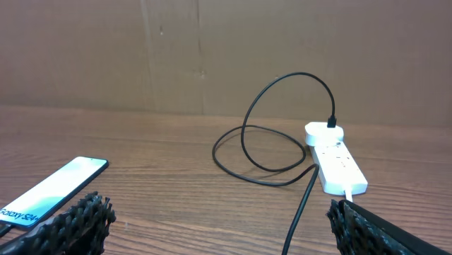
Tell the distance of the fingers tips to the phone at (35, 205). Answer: Measured from the fingertips, the phone at (35, 205) is 0.377 meters away.
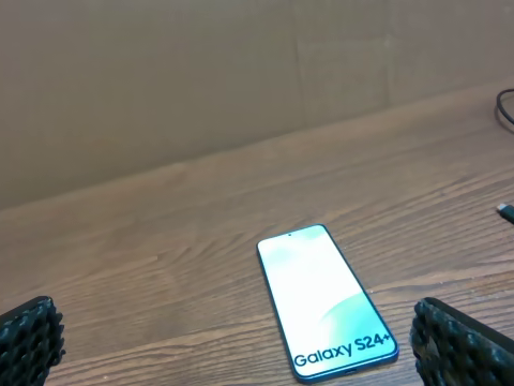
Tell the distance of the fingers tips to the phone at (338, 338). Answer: Measured from the fingertips, the phone at (338, 338) is 0.193 meters away.
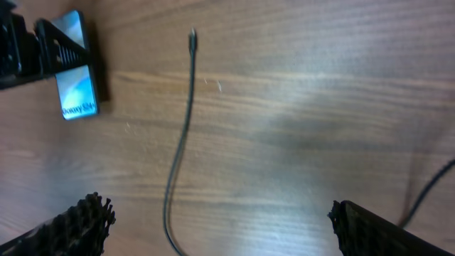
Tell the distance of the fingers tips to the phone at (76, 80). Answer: Measured from the fingertips, the phone at (76, 80) is 0.351 meters away.
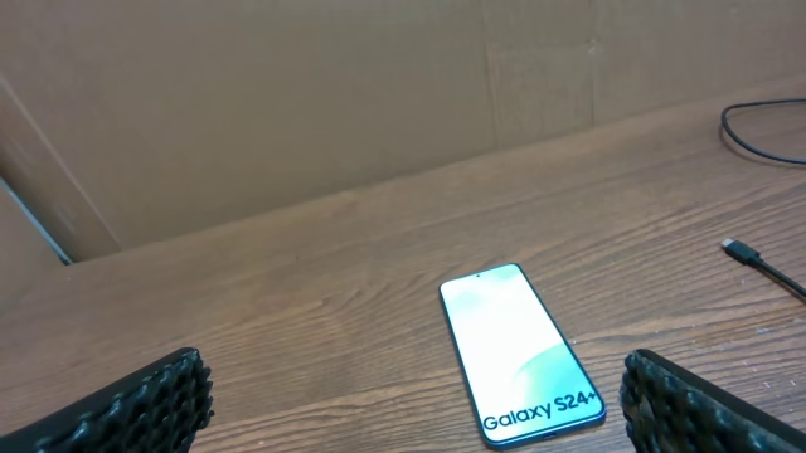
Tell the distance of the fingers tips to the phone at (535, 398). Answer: Measured from the fingertips, the phone at (535, 398) is 0.193 meters away.
